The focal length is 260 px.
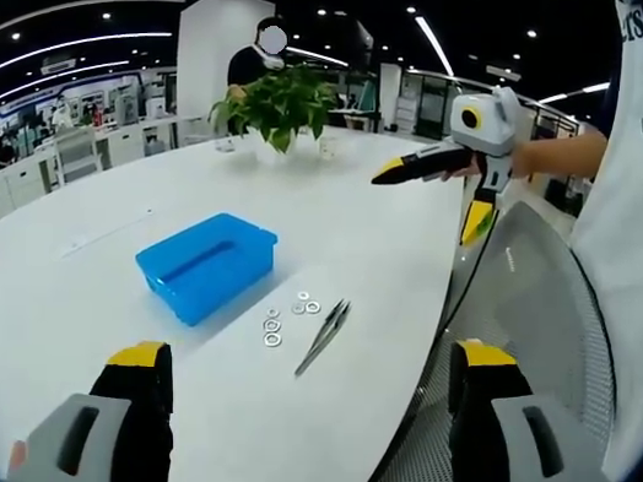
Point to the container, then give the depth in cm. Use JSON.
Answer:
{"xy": [206, 263], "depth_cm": 36.1}

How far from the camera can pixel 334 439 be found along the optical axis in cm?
17.3

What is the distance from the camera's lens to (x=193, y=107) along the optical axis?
114.11 inches

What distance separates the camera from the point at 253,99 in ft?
2.230

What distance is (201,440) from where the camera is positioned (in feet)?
0.500

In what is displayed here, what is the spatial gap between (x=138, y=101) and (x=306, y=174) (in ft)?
10.630

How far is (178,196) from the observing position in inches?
22.18

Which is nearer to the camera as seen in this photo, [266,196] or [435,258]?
[435,258]

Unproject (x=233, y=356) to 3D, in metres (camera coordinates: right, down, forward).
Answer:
(-0.089, 0.120, 0.238)

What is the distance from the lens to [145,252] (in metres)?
0.285

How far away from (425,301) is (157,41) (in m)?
5.512

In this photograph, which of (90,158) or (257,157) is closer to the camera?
(257,157)

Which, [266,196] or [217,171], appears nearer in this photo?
[266,196]

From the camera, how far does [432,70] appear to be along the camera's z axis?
4.461 m

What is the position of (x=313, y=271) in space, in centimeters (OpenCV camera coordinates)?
(-1.1, 4.4, 37.3)

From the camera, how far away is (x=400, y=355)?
25.6 centimetres

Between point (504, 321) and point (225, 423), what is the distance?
12.69 inches

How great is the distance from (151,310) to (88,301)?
115 millimetres
